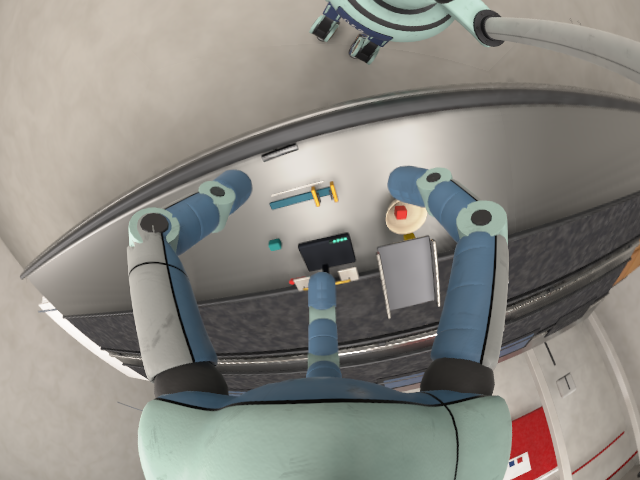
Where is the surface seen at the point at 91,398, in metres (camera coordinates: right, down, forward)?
(-5.034, 3.492, 3.006)

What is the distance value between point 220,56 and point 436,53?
1.249 meters

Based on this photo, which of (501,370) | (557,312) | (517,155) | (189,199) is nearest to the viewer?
(189,199)

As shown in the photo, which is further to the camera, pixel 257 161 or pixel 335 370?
pixel 257 161

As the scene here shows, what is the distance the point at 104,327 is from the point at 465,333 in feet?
7.117

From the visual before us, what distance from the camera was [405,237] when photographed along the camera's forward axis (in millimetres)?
816

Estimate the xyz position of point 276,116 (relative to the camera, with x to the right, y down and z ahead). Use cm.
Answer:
(-25.8, -73.1, 133.9)

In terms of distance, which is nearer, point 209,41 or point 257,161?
point 257,161

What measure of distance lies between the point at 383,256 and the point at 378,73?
1.093 metres

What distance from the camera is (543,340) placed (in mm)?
1809

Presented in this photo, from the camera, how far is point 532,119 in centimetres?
53.4

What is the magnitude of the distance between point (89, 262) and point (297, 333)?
119.1 centimetres

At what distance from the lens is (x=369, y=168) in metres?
0.680

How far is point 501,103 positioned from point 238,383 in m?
2.327

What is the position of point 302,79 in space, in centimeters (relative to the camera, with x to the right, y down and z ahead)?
(-9.8, -90.2, 120.1)

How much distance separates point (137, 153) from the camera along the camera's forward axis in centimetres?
140.3

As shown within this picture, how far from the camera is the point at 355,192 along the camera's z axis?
73.0cm

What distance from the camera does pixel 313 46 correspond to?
1076 mm

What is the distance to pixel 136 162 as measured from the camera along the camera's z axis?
144.6 centimetres

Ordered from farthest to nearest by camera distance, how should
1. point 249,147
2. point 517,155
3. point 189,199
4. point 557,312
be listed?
point 557,312 → point 517,155 → point 249,147 → point 189,199

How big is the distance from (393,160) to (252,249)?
0.559 metres

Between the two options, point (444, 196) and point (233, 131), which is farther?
point (233, 131)

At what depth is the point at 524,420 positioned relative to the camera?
305.9cm
